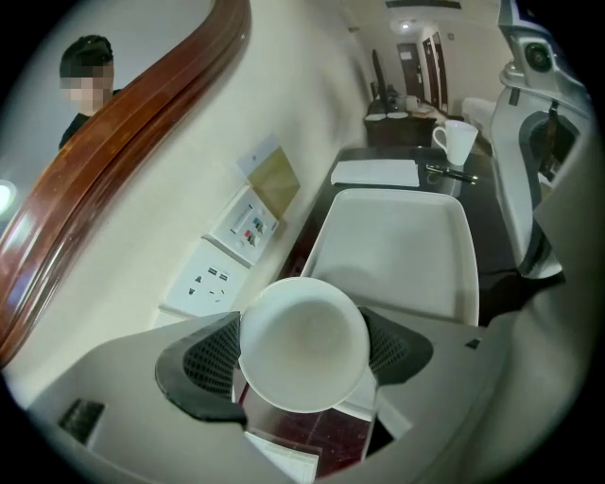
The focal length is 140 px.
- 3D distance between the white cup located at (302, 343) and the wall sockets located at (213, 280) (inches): 5.1
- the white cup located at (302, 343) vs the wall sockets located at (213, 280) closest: white cup
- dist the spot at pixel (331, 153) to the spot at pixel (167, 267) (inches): 18.5
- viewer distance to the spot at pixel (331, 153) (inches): 15.6
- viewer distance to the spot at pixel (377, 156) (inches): 13.8
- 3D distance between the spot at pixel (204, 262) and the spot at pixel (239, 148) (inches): 6.2
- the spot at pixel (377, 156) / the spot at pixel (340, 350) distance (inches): 18.1
